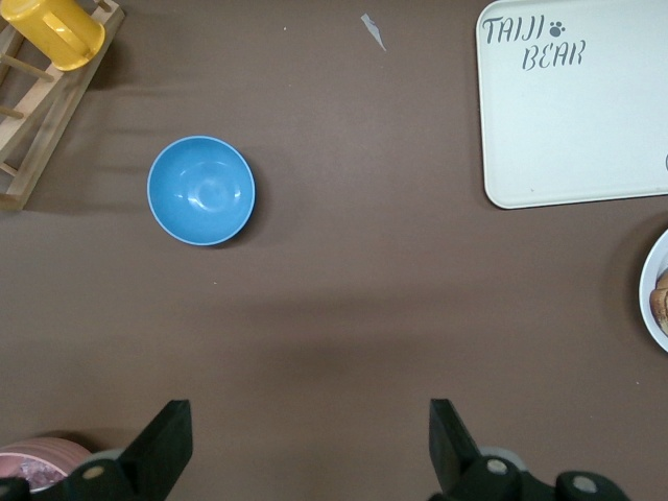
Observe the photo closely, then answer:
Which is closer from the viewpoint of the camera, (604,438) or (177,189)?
(177,189)

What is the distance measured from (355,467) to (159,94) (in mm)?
589

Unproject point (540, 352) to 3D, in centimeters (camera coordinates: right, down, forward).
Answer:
(28.6, 13.7, 56.7)

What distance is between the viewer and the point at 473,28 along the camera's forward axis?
0.52m

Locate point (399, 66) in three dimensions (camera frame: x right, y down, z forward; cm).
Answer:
(8.1, -24.8, 52.9)

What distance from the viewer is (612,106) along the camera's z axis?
1.735ft

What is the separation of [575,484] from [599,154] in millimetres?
563

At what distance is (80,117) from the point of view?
540 mm

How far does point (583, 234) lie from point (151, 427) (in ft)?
1.92

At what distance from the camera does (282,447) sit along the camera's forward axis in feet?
1.92

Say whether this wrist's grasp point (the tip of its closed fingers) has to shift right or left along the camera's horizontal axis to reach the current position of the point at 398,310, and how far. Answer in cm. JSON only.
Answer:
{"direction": "right", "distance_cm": 9.5}

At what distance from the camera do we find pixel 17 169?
545mm

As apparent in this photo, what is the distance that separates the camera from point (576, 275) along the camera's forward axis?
555 mm

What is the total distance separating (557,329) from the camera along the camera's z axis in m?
0.56

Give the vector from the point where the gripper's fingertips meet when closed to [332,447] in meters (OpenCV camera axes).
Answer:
(0.003, 0.217, 0.420)

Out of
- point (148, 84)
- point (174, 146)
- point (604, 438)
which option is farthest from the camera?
point (604, 438)

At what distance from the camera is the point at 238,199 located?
537 mm

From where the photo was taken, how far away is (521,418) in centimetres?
57.7

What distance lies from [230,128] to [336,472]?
510mm

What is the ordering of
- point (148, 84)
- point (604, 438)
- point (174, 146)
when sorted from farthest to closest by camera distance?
point (604, 438)
point (148, 84)
point (174, 146)

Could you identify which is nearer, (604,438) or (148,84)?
(148,84)

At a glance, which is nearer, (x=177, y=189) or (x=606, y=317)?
(x=177, y=189)

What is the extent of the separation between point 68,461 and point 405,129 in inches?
24.60

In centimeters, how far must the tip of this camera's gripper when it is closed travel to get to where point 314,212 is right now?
40.5

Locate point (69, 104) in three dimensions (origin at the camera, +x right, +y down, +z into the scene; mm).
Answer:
(-351, -197, 525)

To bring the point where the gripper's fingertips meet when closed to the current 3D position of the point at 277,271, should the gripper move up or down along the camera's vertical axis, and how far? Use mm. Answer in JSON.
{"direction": "up", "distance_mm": 39}

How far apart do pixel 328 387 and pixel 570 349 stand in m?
0.35
